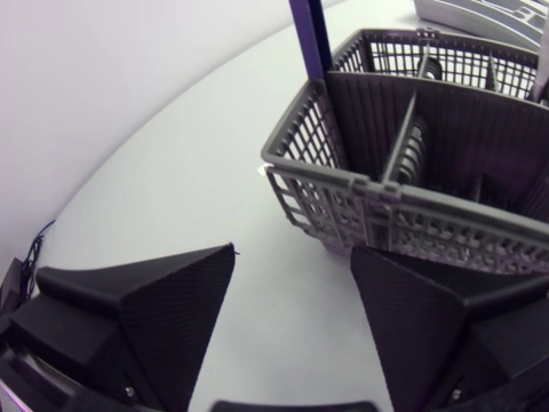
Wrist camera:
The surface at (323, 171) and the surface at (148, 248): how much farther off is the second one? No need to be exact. ~19 centimetres
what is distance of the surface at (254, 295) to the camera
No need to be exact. ~21 centimetres
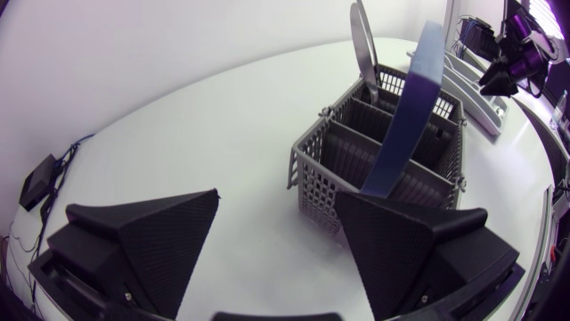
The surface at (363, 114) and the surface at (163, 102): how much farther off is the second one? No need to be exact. ~25 centimetres
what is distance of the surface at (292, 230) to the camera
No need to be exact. ~23 centimetres
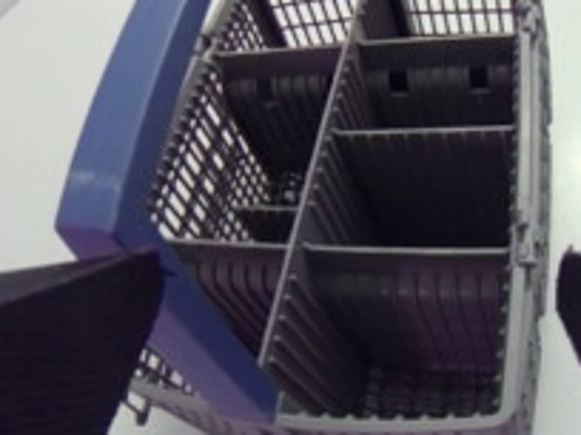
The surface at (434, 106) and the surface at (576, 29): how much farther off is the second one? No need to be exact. ~9 centimetres
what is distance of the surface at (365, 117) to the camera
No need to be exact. ~28 centimetres
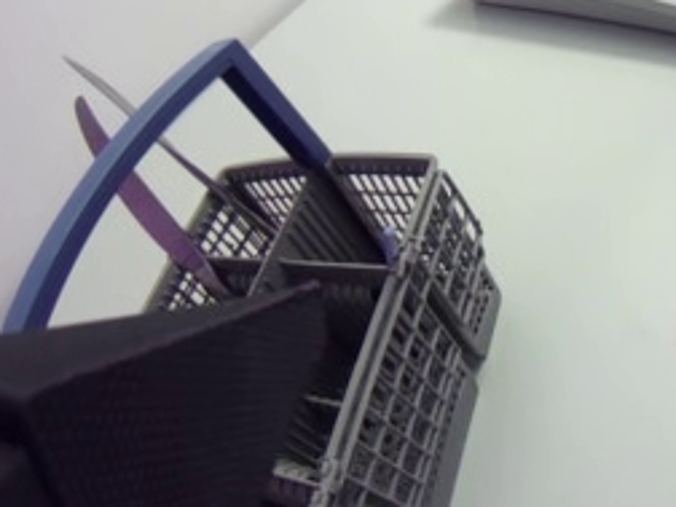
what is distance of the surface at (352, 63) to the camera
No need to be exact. ~60 centimetres
